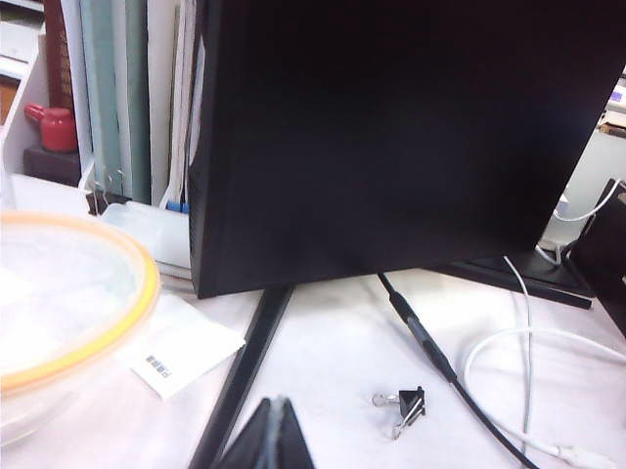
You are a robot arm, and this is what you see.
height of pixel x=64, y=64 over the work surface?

15.3 centimeters

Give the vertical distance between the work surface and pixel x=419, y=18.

24.3 centimeters

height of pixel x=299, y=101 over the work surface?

18.7 centimeters

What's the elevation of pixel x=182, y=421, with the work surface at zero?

0.0 centimeters

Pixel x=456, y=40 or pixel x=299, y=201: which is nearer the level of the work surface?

pixel x=299, y=201

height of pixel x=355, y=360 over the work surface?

0.0 centimeters

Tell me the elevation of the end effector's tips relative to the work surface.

16.3 centimeters

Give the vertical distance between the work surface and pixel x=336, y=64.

21.0 centimeters

